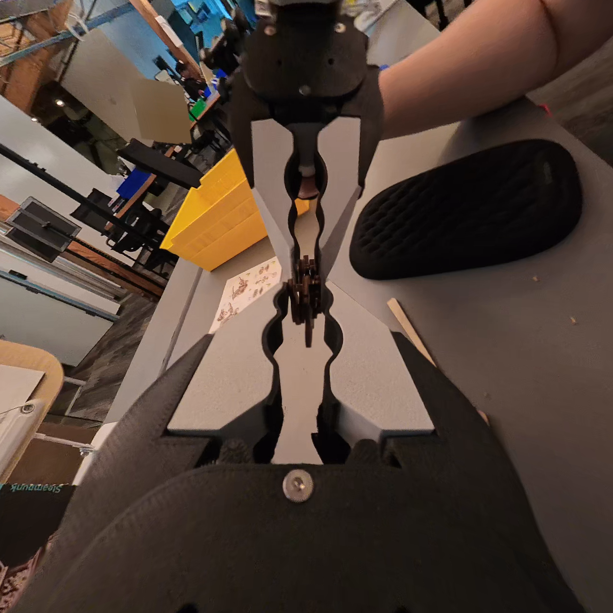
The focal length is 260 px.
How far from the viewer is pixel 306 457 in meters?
0.218

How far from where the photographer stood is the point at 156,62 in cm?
497.4

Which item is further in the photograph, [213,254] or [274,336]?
[213,254]

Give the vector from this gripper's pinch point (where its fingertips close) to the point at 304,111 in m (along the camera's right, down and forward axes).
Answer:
(-0.001, -0.107, 0.007)

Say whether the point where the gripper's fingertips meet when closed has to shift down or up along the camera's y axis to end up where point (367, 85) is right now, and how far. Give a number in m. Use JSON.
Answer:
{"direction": "up", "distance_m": 0.117}

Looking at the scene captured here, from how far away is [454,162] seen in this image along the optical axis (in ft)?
0.842

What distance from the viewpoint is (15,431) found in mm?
292

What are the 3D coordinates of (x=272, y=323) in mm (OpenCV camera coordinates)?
(-13, 7, 101)

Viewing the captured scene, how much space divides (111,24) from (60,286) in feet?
17.129

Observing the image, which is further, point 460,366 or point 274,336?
point 460,366

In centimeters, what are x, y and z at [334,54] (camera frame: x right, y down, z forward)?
(1.6, -14.7, 15.0)

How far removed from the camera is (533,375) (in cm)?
15.7

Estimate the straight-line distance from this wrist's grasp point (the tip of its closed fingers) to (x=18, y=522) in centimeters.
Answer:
35.8

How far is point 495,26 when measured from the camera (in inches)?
8.98

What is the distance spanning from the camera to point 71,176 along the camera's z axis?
4288mm

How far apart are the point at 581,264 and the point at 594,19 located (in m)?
0.216

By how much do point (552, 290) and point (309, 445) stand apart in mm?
214

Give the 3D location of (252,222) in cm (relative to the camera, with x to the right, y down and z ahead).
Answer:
(-9.4, -14.5, 44.5)

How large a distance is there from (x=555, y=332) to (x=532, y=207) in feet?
0.305

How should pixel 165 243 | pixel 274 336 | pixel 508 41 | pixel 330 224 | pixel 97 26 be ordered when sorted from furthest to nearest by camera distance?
pixel 97 26 → pixel 165 243 → pixel 508 41 → pixel 330 224 → pixel 274 336

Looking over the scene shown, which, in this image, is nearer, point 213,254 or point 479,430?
point 479,430

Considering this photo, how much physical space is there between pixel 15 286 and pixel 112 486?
14.780ft

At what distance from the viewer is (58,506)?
26.6 cm

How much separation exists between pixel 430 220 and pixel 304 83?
15.5 centimetres

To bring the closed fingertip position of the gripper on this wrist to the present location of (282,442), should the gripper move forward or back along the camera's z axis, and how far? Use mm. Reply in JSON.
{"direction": "forward", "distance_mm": 87}

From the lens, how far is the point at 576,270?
170 mm

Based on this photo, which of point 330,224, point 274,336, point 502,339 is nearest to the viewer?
point 274,336
